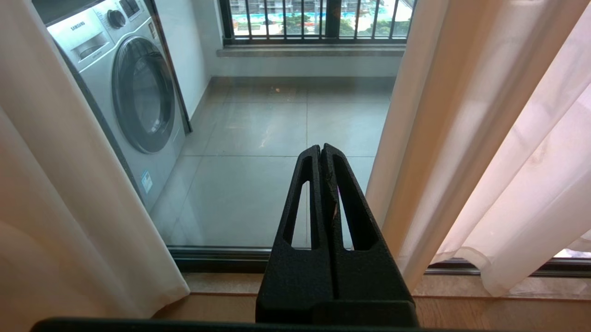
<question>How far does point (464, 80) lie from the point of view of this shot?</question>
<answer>425 millimetres</answer>
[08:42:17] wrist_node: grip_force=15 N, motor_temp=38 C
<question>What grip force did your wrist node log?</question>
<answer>15 N</answer>
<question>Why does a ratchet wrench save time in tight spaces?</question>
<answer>It lets you swing the handle back without lifting the tool off the fastener.</answer>
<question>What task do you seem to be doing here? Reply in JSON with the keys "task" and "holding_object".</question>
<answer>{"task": "unclear, possibly approaching the glass door or curtains", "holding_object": false}</answer>
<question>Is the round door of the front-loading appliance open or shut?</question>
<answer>It looks shut.</answer>
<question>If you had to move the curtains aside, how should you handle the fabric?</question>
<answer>Grip a fold of the fabric gently and slide it slowly sideways, without tugging down on it.</answer>
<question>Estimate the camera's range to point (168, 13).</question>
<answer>1381 millimetres</answer>
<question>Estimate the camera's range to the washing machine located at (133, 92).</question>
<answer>1114 millimetres</answer>
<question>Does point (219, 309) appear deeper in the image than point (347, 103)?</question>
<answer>No</answer>
